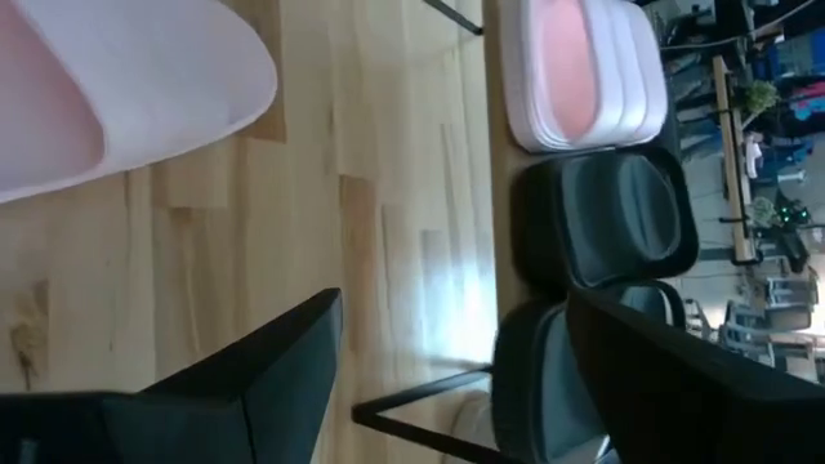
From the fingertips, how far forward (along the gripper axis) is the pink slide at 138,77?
10.0 cm

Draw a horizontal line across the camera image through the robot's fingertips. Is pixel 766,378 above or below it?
below

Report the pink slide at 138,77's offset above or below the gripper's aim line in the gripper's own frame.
5.5 cm up

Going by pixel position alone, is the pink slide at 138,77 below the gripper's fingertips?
no

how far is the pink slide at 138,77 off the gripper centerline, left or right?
13.7 cm to the left

